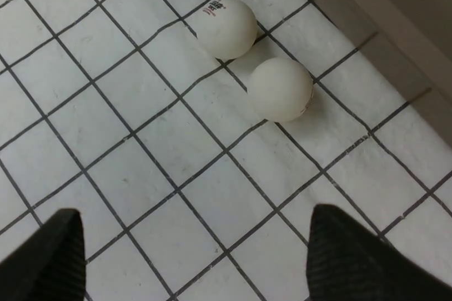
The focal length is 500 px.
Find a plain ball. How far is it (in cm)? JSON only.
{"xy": [279, 86], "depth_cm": 30.0}
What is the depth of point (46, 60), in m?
0.355
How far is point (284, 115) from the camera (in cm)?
30.3
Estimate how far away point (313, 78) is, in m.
0.335
